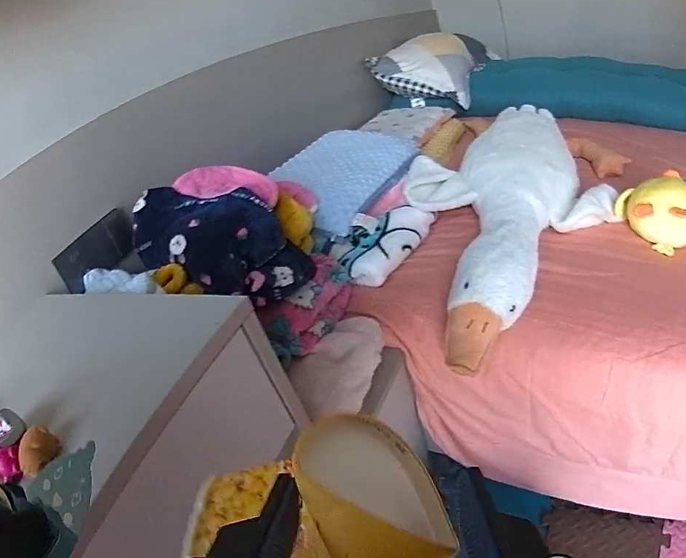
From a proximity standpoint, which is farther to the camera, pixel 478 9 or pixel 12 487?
pixel 478 9

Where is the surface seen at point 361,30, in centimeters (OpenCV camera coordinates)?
(5.2, -99.3, 158.6)

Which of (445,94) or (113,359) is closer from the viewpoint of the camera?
(113,359)

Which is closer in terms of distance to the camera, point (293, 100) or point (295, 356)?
point (295, 356)

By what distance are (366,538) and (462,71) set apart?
72.26 inches

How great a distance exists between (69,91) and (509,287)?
83.6cm

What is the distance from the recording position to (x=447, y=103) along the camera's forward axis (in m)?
1.615

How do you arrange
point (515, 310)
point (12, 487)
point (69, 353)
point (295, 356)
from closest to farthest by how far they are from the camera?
point (12, 487), point (69, 353), point (515, 310), point (295, 356)

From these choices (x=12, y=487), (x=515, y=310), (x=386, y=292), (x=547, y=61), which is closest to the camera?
(x=12, y=487)

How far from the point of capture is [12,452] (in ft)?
0.937

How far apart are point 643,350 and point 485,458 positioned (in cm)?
38.1

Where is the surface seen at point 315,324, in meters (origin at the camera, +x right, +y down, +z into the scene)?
(-0.045, 0.074, 0.739)

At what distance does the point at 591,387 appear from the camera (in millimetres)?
613

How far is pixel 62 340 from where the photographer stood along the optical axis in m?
0.477

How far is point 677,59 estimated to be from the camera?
187.3cm

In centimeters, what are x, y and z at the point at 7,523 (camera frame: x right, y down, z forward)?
(-13.9, 8.7, 12.3)

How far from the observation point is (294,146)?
127.8 centimetres

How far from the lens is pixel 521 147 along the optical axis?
2.975ft

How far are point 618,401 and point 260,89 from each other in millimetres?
1097

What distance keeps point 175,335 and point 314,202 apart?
498 mm

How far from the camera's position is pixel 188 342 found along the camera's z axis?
0.380m

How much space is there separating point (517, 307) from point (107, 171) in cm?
76.5

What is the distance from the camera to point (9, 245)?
59.3 centimetres
